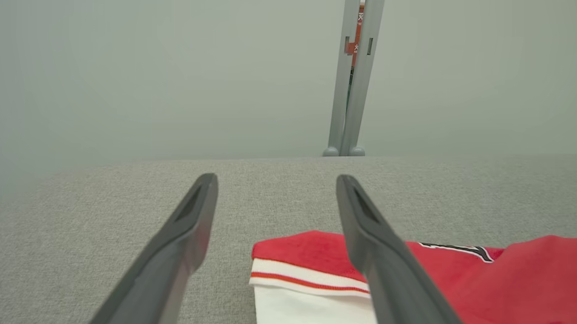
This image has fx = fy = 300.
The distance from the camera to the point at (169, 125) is 0.689 m.
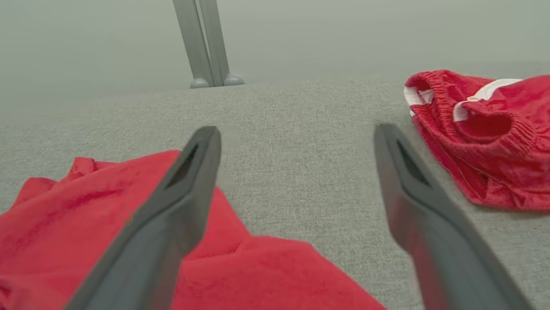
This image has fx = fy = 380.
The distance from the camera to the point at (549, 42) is 0.682 m.
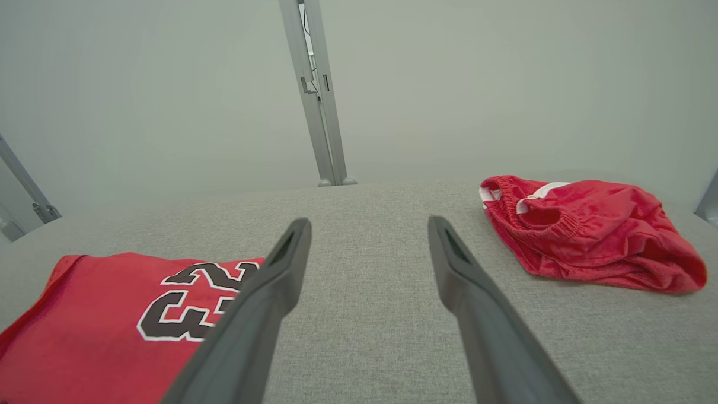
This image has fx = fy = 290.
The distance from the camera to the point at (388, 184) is 0.465 m.
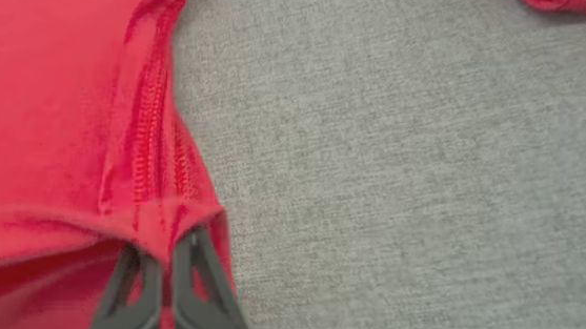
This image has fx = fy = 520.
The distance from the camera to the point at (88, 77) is 0.199 m.
